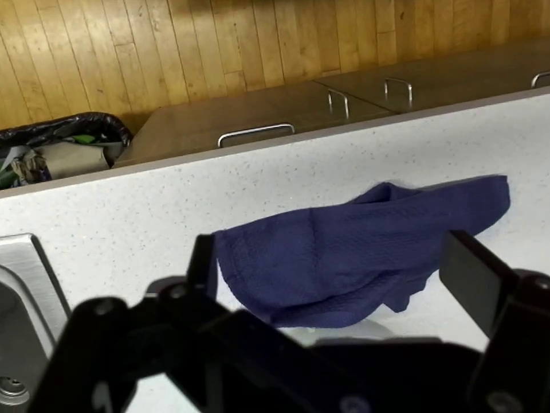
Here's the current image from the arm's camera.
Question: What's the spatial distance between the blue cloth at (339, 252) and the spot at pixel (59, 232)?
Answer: 0.305 meters.

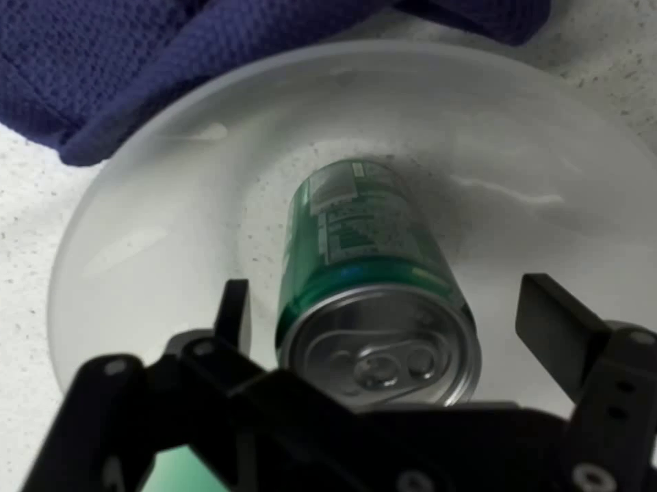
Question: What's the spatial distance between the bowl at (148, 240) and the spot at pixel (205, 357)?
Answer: 0.107 meters.

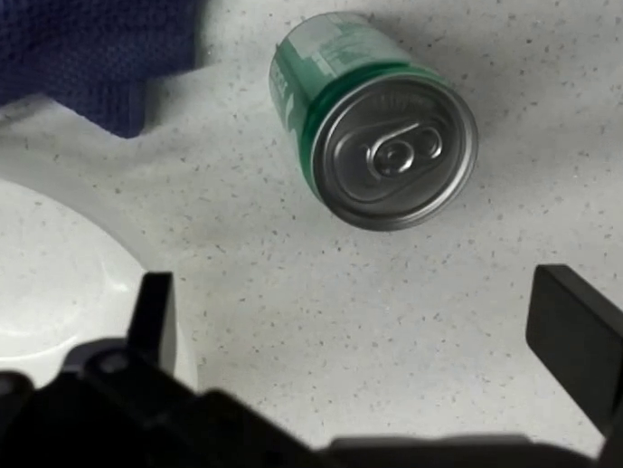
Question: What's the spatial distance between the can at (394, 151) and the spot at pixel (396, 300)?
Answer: 0.176 meters.

